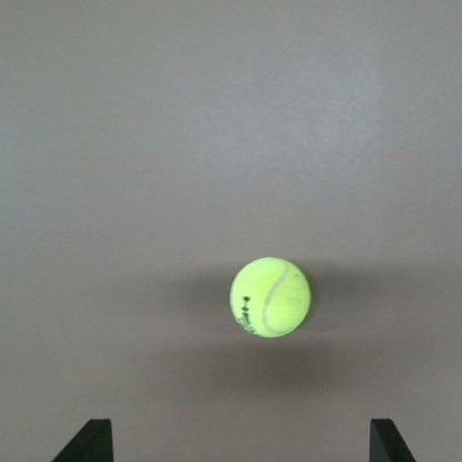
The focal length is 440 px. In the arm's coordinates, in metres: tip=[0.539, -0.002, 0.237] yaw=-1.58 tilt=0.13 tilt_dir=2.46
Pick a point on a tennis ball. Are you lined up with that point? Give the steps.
Tennis ball: at (270, 296)
Going straight down, the gripper lands at: (275, 297)
Gap right in the picture ~ -0.004 m
Gap up in the picture ~ 0.001 m
Picture right, in the arm's axes = (cos(yaw), sin(yaw)) = (cos(-1.58), sin(-1.58)) = (-0.009, -1.000)
Picture up, in the arm's axes = (-sin(yaw), cos(yaw)) = (1.000, -0.009)
Move = gap right * picture right + gap up * picture up = -0.004 * (-0.009, -1.000) + 0.001 * (1.000, -0.009) = (0.001, 0.004) m
New position = tip + move = (0.539, -0.002) + (0.001, 0.004) = (0.540, 0.002) m
Distance to move = sqrt(0.001**2 + 0.004**2) = 0.004 m
Lined up (within 0.02 m)? 0.004 < 0.02, so yes
